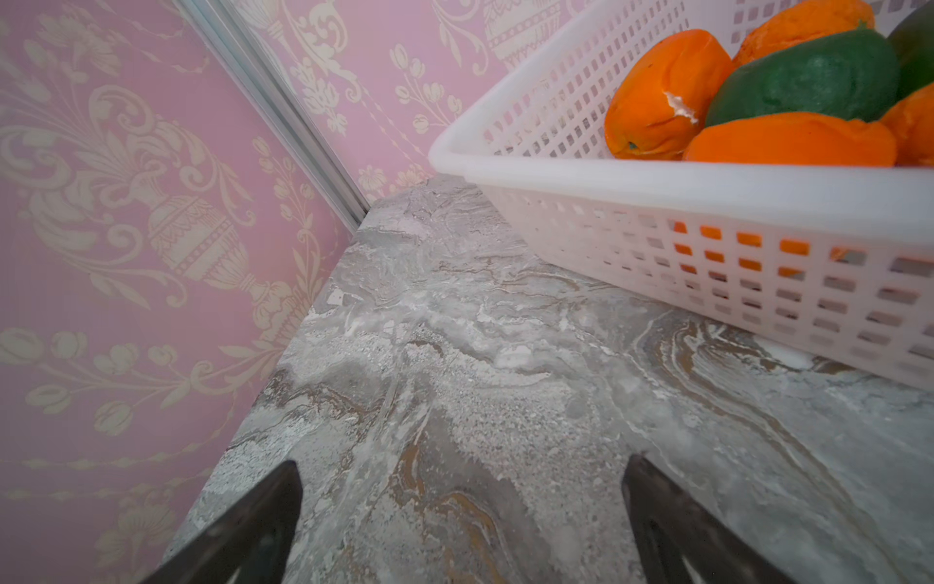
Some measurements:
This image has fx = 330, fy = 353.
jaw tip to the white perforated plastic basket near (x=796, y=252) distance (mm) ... 114
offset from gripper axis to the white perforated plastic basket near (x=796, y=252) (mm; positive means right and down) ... (97, -53)
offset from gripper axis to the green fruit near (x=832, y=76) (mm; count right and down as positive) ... (166, -101)
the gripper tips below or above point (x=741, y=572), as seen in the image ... above
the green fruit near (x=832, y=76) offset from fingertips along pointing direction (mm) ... 109
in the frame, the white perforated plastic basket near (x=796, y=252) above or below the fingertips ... above
